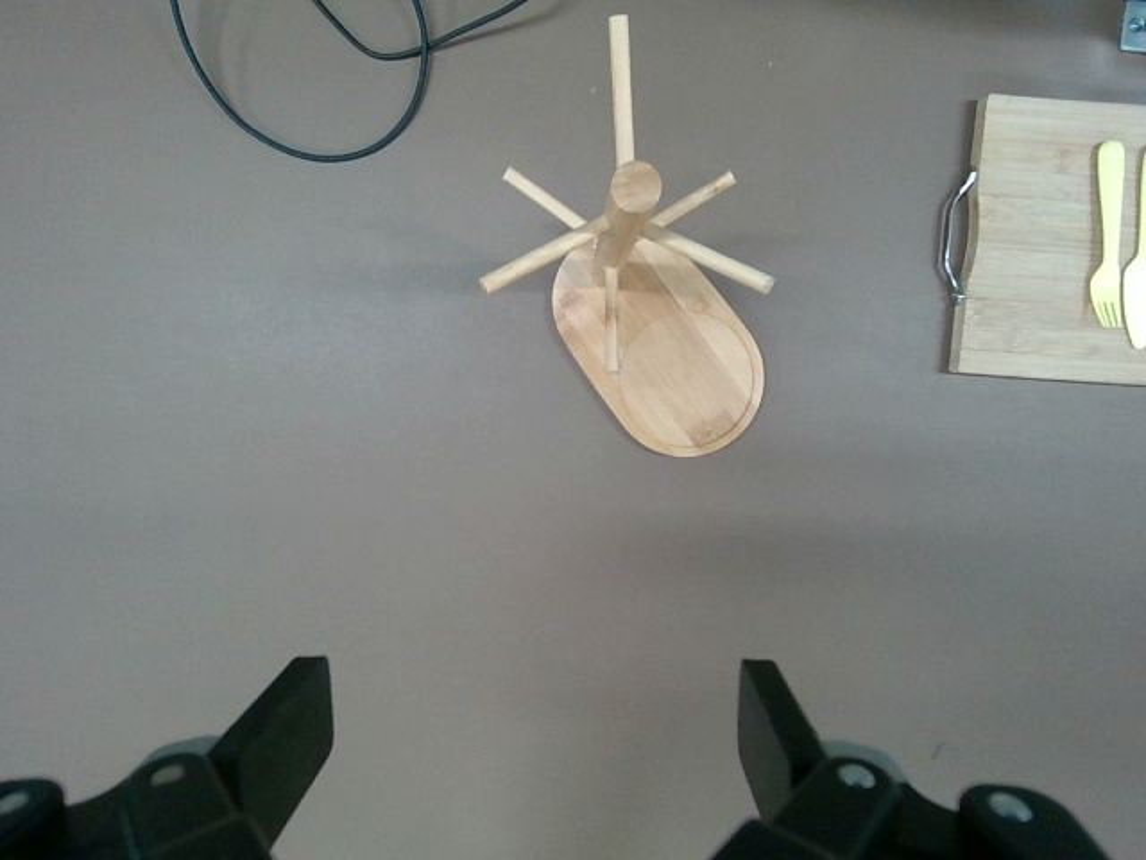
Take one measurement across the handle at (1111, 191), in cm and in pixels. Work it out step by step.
True span ~ 10.1 cm
Opposite edges: (1111, 140), (1111, 260)
Span in pixels = 260 - 140 = 120 px
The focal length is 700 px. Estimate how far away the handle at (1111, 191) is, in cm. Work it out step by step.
Depth = focal length * true span / span in pixels = 700 * 10.1 / 120 = 58.9 cm
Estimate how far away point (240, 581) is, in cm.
62.5
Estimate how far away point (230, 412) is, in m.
0.612
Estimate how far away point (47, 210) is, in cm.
59.3
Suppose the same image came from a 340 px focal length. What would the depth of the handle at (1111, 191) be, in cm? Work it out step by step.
Depth = focal length * true span / span in pixels = 340 * 10.1 / 120 = 28.6 cm
